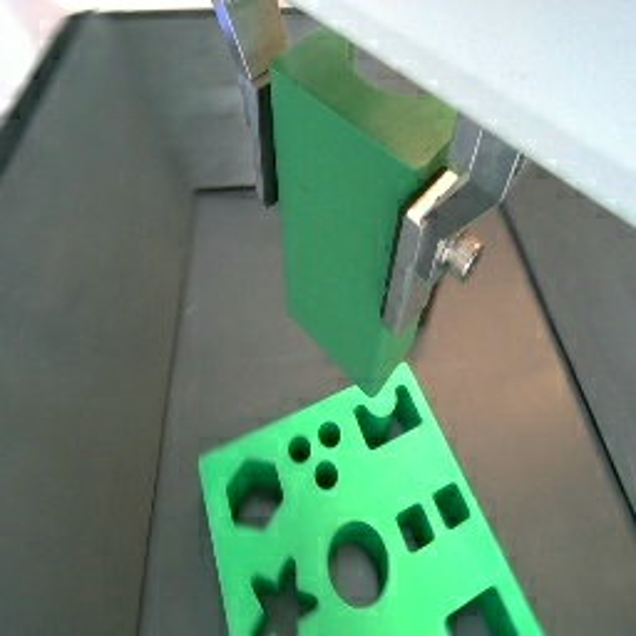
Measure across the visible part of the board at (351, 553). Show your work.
True span ≈ 23.0 cm
Opposite edges: (225, 612), (473, 498)
Span in pixels = √((473 − 225)² + (612 − 498)²) = 273 px
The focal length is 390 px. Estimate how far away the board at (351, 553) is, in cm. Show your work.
Distance from the camera = focal length × true span / span in pixels = 390 × 23.0 / 273 = 32.9 cm
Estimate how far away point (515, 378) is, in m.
0.477
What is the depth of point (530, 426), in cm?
44.7
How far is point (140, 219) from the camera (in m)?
0.505
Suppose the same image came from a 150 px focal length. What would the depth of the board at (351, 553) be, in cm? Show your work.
Distance from the camera = focal length × true span / span in pixels = 150 × 23.0 / 273 = 12.6 cm
